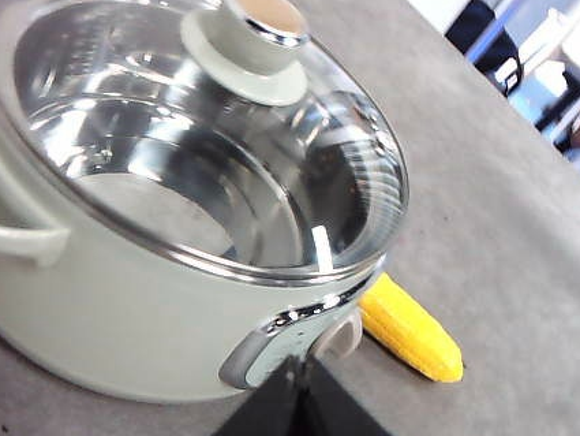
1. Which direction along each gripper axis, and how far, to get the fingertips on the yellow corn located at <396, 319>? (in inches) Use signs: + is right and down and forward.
[2.8, 5.4, 11.9]
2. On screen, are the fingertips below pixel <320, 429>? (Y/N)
N.
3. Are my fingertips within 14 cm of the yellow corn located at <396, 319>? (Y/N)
N.
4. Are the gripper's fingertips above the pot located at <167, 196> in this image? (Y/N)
N.
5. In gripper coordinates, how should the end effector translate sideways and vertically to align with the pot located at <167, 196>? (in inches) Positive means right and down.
[-3.9, 2.0]
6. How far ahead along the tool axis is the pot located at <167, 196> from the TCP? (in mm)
329
